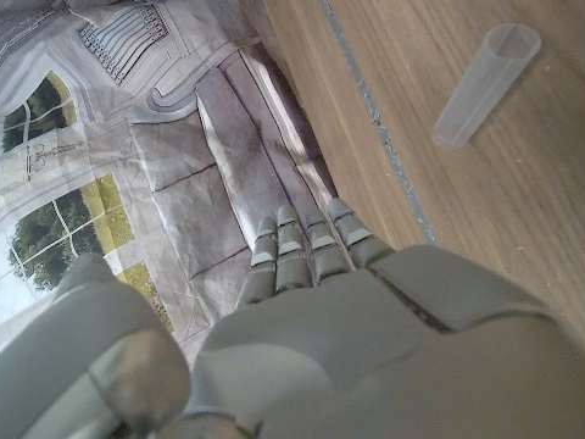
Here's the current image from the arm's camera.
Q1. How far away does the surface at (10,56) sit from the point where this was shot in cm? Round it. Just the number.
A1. 60

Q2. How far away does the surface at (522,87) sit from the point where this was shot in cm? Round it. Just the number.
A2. 15

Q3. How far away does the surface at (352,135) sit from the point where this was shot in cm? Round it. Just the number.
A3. 39

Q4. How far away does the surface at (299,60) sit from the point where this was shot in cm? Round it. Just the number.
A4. 51

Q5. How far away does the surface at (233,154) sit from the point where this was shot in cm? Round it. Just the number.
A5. 59

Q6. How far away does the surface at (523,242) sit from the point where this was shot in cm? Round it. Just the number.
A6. 18

